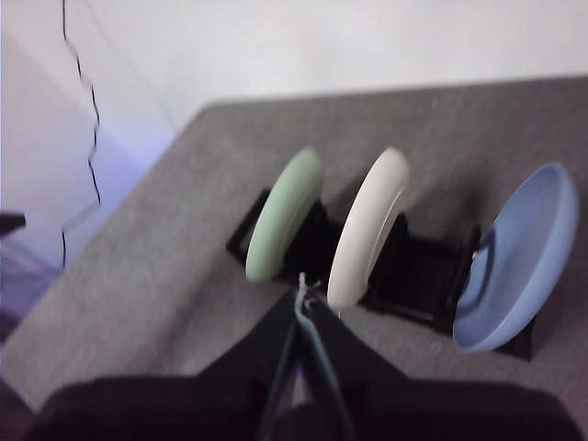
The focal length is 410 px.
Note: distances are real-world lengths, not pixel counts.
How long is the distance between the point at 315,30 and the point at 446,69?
0.248 meters

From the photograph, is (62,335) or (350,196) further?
(62,335)

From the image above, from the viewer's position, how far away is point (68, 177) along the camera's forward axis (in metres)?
1.324

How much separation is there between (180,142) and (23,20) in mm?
516

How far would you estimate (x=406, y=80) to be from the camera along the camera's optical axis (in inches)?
30.55

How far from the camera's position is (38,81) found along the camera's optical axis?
1155 millimetres

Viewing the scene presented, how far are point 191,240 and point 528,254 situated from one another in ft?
1.834

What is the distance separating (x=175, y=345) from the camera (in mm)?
633

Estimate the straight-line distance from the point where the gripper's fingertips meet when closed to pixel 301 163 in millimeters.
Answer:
381

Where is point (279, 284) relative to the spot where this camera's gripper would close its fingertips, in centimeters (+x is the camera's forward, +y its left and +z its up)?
(49.0, 3.2, -7.2)

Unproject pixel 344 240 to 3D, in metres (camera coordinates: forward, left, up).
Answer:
(0.396, -0.042, -0.020)

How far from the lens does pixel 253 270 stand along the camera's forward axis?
0.505 meters

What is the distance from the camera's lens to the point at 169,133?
129.4 cm

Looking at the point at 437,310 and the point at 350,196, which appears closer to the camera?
the point at 437,310

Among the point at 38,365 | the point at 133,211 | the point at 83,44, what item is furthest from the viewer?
the point at 83,44

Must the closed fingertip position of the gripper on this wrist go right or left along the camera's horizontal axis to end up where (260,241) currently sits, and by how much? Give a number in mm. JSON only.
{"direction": "left", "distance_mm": 48}

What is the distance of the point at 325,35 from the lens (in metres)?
0.768

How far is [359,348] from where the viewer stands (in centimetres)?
9.2

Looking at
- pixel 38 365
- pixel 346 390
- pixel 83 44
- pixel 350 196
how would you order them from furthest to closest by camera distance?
pixel 83 44, pixel 38 365, pixel 350 196, pixel 346 390

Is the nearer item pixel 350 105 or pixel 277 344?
pixel 277 344

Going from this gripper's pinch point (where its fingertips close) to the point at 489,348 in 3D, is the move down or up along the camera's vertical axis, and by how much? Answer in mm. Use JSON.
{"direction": "down", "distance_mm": 83}

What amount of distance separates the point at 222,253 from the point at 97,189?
878mm

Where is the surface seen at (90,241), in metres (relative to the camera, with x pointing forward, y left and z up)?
(0.905, 0.458, -0.048)

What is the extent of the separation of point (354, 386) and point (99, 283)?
32.96 inches

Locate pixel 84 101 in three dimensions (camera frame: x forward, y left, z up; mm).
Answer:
(1231, 642, 349)

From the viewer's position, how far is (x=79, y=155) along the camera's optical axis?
1.305 metres

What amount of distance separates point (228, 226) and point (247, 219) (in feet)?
0.440
